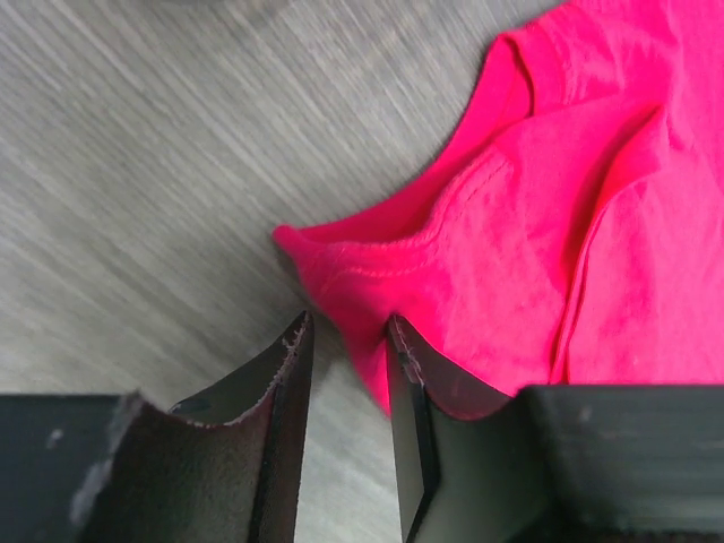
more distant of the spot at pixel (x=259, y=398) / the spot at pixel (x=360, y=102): the spot at pixel (x=360, y=102)
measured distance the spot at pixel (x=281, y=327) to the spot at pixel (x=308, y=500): 0.062 m
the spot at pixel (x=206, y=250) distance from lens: 0.135 m
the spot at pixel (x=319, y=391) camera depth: 0.156 m
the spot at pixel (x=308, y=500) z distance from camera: 0.155 m
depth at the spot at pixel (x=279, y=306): 0.147 m
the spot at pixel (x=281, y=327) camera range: 0.148 m
